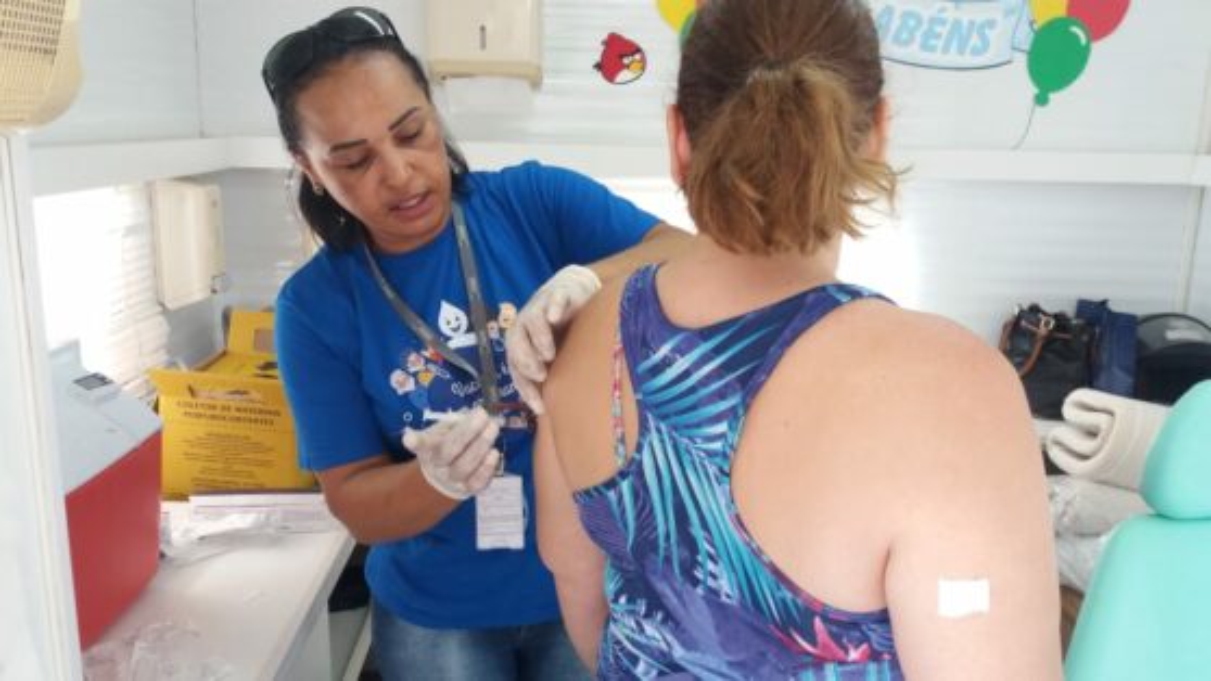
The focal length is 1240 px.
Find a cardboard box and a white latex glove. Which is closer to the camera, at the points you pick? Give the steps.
Cardboard box: pixel (228, 419), depth ~ 218.7 cm
White latex glove: pixel (543, 328), depth ~ 144.4 cm
Depths: 144.4 < 218.7
Answer: white latex glove
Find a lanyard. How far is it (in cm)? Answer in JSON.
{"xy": [476, 317], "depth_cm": 169.2}
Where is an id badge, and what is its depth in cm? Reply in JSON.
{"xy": [500, 515], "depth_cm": 171.1}
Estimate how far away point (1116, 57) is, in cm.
281.2
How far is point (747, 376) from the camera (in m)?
1.212
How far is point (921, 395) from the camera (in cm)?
114.5
